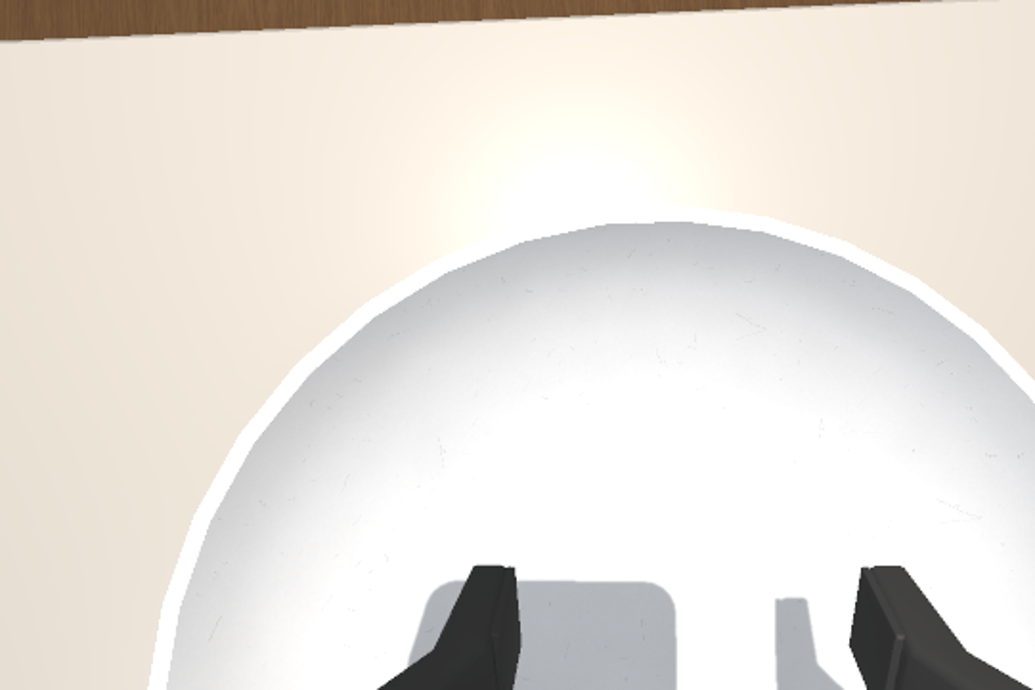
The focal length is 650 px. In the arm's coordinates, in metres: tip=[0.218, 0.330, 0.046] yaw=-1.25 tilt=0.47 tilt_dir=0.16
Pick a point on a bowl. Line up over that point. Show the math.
Bowl: at (645, 528)
Spot straight below the gripper: (649, 543)
Error right in the picture ≈ -0.001 m
Error up in the picture ≈ 0.003 m
Picture right, in the arm's axes = (cos(yaw), sin(yaw)) = (cos(-1.25), sin(-1.25)) = (0.315, -0.949)
Picture up, in the arm's axes = (-sin(yaw), cos(yaw)) = (0.949, 0.315)
Move = error right × picture right + error up × picture up = -0.001 × (0.315, -0.949) + 0.003 × (0.949, 0.315) = (0.003, 0.002) m
New position = tip + move = (0.218, 0.330) + (0.003, 0.002) = (0.221, 0.332) m
Distance to move = √(0.003² + 0.002²) = 0.004 m
Lined up before the move (within 0.02 m)? 0.004 < 0.02, so yes
